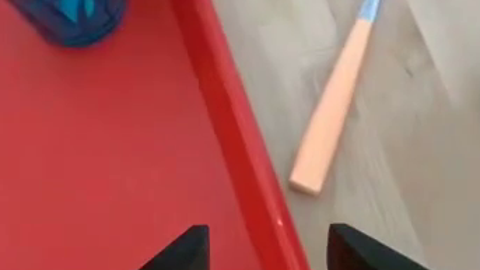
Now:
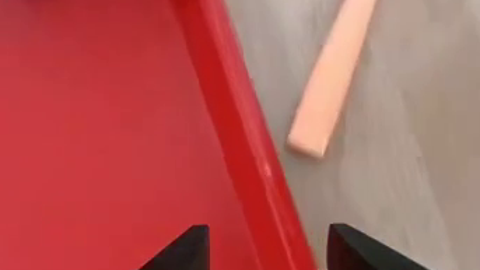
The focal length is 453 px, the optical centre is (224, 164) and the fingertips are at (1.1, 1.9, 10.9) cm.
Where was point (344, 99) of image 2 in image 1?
[335, 146]
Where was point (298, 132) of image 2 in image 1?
[298, 173]
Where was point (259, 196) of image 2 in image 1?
[264, 221]
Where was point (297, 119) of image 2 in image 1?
[297, 163]
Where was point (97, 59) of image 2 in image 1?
[126, 109]
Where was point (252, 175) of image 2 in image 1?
[258, 203]
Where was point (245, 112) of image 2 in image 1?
[253, 152]
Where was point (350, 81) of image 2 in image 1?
[340, 132]
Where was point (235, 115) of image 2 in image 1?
[245, 154]
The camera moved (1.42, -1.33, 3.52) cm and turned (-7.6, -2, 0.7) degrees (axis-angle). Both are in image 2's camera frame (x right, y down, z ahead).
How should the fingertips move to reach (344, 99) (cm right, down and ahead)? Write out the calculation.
Same point in image 1: (335, 146)
Lens distortion: small
With the camera's turn undone = (335, 146) rotated by (7.6, 2, -0.7) degrees = (353, 83)
Shift in y = 83 - 99 = -16 px
Pixels from centre = 83 - 164 = -81 px
Depth = (focal length × move down - pixels from centre × move ahead) / shift = (453 × (-1.33) - (-81) × 3.52) / (-16) = (-602.49 - (-285.12)) / (-16) = -317.37 / (-16) = 19.8 cm
Right of the camera = (x - centre x) × depth / focal length = (344 - 224) × 19.8 / 453 = 5.2 cm
Down from the camera = (y - centre y) × depth / focal length = (99 - 164) × 19.8 / 453 = -2.8 cm
From the fingertips = (right, down, depth) - fingertips = (5.2, -2.8, 19.8) - (1.1, 1.9, 10.9) = (4.1, -4.7, 8.9) cm
If I closed now, would that point be between the fingertips? no
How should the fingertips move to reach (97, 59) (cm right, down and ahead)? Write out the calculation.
Same point in image 1: (126, 109)
Lens distortion: small
With the camera's turn undone = (126, 109) rotated by (7.6, 2, -0.7) degrees = (139, 48)
Shift in x = 139 - 97 = 42 px
Pixels from centre = 139 - 224 = -85 px
Depth = (focal length × move right - pixels from centre × move ahead) / shift = (453 × 1.42 - (-85) × 3.52) / 42 = (643.26 - (-299.2)) / 42 = 942.46 / 42 = 22.4 cm
Right of the camera = (x - centre x) × depth / focal length = (97 - 224) × 22.4 / 453 = -6.3 cm
Down from the camera = (y - centre y) × depth / focal length = (59 - 164) × 22.4 / 453 = -5.2 cm
From the fingertips = (right, down, depth) - fingertips = (-6.3, -5.2, 22.4) - (1.1, 1.9, 10.9) = (-7.4, -7.1, 11.5) cm
If I closed now, would that point be between the fingertips? no
